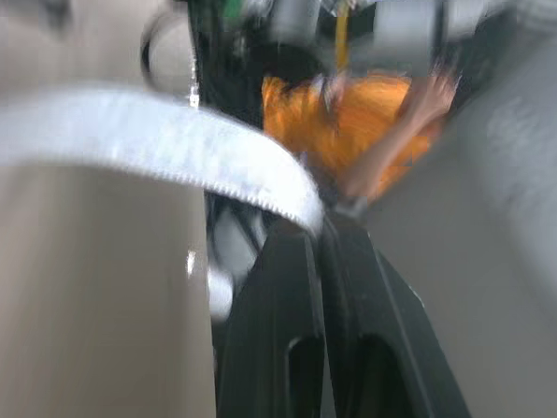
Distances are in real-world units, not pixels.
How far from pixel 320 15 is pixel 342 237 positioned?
26.8cm

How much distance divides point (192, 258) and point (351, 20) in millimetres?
216

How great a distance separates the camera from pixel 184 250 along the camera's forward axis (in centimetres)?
24.8

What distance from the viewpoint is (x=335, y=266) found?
0.222ft

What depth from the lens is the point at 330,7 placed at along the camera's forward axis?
0.947 feet

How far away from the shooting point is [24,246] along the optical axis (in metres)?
0.181

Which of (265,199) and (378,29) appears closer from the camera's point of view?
(265,199)

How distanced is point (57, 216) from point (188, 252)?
81mm

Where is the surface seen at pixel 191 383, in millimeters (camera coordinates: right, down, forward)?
(-47, 93, 196)

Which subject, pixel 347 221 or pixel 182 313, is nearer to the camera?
pixel 347 221

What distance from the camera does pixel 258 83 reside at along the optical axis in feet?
1.047

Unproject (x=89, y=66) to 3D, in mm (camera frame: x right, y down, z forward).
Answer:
(-149, -112, 291)

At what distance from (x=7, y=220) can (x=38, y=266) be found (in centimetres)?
2.9

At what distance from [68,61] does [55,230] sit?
0.506 ft

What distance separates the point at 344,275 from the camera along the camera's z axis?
0.065 metres

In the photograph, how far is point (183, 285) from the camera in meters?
0.231

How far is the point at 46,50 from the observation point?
0.270m

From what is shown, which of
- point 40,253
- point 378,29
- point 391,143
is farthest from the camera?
point 391,143

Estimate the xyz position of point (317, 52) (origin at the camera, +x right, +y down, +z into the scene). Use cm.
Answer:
(3.1, -12.5, 29.8)

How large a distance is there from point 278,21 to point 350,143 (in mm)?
686

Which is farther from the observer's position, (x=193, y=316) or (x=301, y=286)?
(x=193, y=316)

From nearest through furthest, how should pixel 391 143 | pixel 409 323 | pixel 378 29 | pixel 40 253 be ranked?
pixel 409 323 < pixel 40 253 < pixel 378 29 < pixel 391 143

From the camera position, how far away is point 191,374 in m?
0.200
